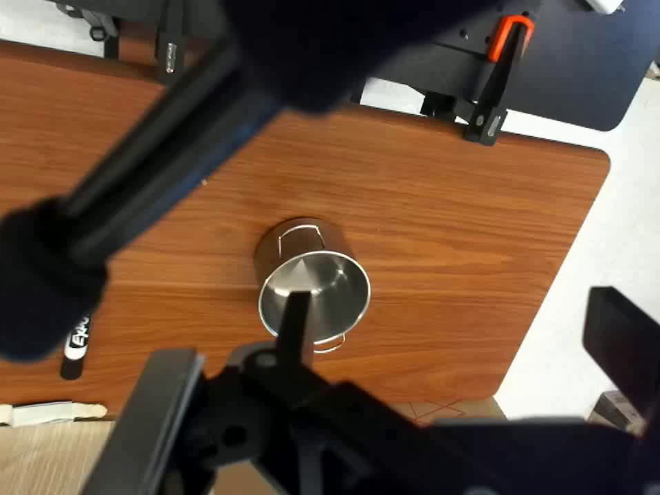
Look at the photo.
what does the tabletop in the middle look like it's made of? wood, or wood-look laminate
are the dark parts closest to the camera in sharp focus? no, they're blurry
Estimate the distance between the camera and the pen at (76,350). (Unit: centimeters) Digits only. 44.7
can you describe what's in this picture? a shiny metal pot with wire handles sits on a brown wood-grain surface, with a black expo marker to the left, clamps along the top and dark gripper parts in the foreground.
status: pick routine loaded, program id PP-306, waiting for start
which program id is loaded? PP-306
